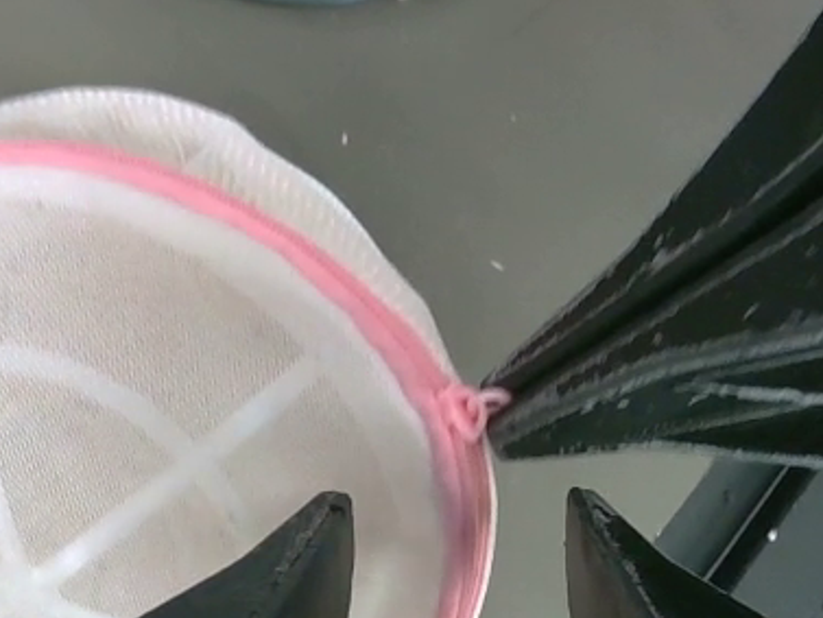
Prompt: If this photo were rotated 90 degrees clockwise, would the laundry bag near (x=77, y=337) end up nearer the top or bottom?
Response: top

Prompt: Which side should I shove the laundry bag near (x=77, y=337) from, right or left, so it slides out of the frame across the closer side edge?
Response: right

